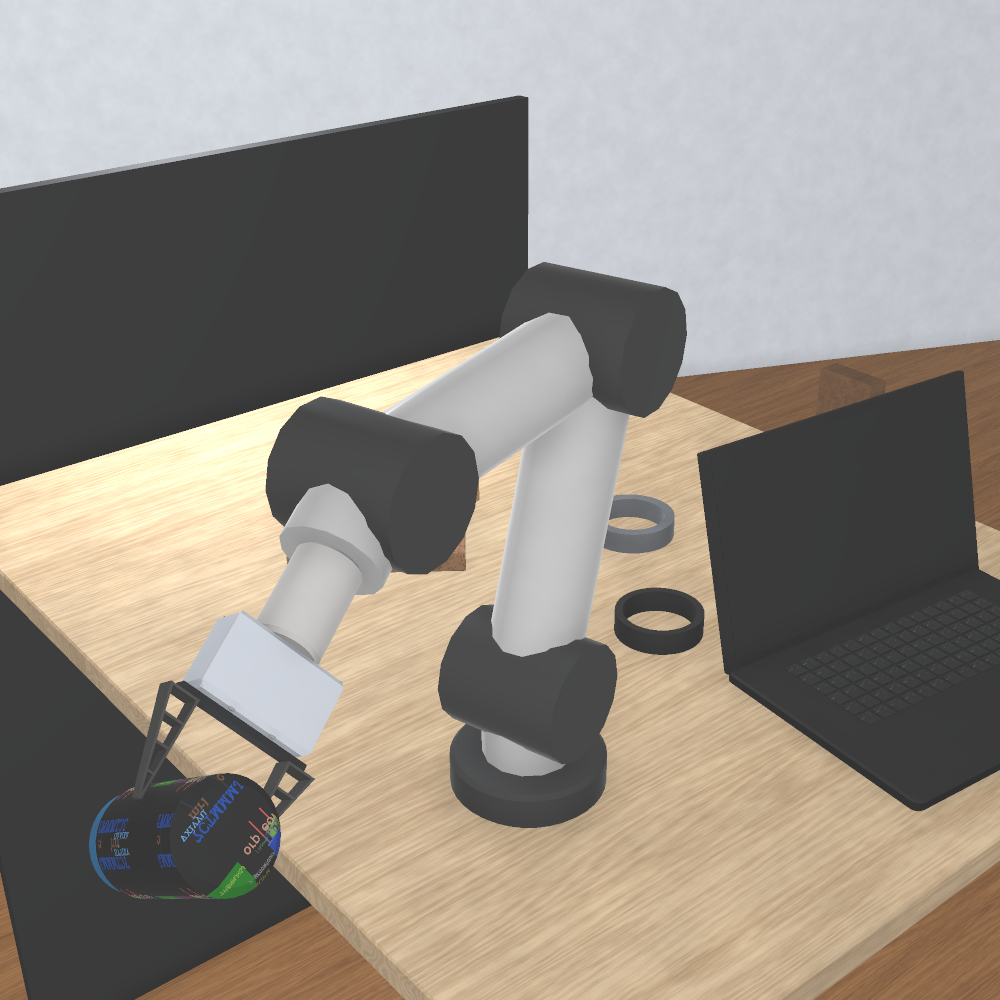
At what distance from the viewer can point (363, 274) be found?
2.024 meters

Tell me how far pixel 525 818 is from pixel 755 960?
22.5 cm

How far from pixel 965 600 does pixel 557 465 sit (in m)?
0.586

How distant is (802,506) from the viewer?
141.0 cm

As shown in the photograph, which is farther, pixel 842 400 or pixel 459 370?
pixel 842 400

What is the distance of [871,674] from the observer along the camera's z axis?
4.537 feet

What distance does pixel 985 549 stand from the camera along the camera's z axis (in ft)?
5.325

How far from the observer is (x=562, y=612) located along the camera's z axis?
1166 mm

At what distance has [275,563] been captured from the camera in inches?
63.32

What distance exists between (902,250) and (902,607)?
126.99 inches

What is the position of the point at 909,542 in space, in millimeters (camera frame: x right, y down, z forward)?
(427, 44, 1498)

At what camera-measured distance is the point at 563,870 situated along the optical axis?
116.1cm

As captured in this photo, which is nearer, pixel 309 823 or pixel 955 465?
pixel 309 823

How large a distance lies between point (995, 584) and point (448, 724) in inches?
24.38

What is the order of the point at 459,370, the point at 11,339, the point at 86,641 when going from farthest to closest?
the point at 11,339
the point at 86,641
the point at 459,370

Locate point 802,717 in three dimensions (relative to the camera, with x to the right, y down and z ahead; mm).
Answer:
(278, 200, 1322)

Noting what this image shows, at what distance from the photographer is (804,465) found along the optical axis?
4.607 feet
